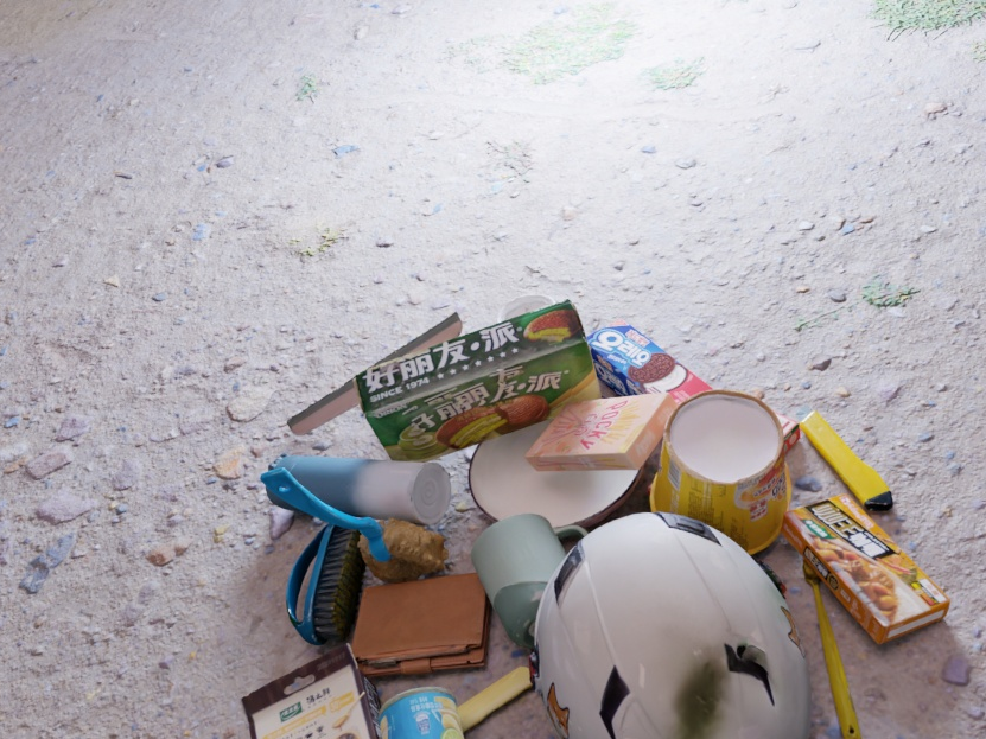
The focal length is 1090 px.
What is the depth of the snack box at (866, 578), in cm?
98.5
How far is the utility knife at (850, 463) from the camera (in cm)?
109.7
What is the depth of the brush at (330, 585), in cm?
110.1
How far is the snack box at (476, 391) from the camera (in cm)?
114.0
